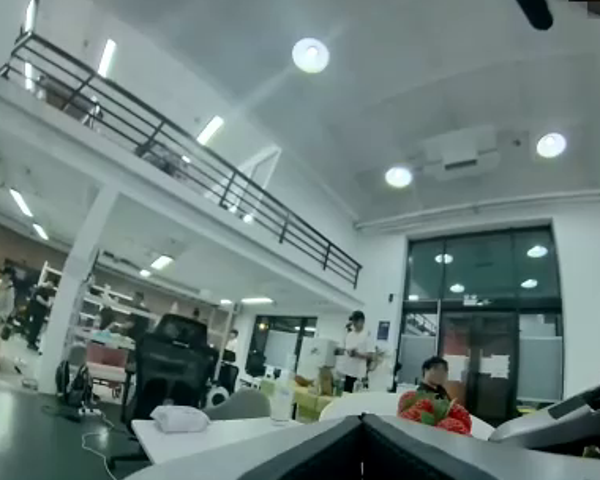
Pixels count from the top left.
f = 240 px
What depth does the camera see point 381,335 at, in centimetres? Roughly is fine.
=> 507 centimetres
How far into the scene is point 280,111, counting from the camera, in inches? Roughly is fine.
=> 194 inches
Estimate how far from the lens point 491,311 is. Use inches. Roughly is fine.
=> 152 inches
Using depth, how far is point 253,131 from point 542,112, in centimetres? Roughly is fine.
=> 615 centimetres
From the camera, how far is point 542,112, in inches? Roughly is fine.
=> 120 inches
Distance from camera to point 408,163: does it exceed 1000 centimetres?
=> No
